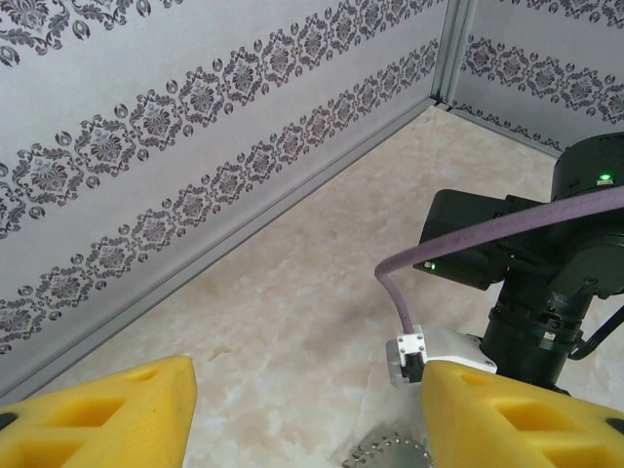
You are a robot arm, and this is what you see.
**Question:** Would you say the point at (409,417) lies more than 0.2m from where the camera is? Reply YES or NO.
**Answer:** YES

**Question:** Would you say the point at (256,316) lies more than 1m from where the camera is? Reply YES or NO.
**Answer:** NO

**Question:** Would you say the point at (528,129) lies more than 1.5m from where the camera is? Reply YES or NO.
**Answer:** NO

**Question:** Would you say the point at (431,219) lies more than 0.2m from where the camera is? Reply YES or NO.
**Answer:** YES

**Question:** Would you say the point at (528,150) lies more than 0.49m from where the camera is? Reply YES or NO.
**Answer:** YES

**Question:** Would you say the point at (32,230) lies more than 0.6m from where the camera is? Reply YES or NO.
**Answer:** NO

